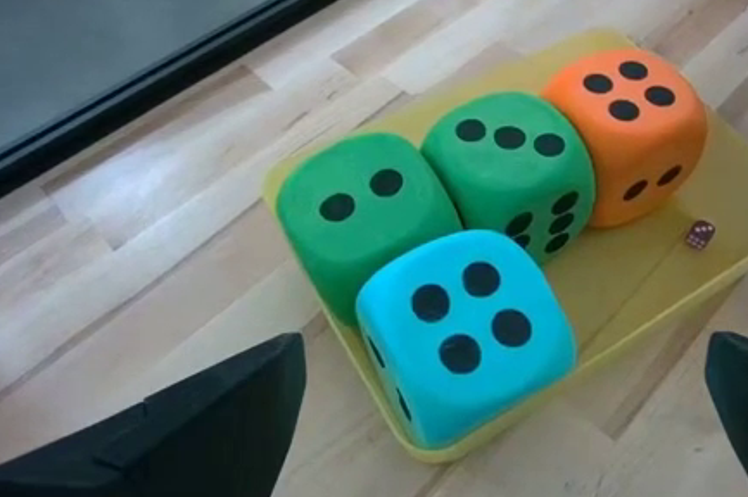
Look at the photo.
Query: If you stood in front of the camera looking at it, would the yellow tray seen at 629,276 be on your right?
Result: no
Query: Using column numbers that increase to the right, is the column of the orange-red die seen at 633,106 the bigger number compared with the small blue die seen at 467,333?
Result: yes
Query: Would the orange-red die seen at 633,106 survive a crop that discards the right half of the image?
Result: no
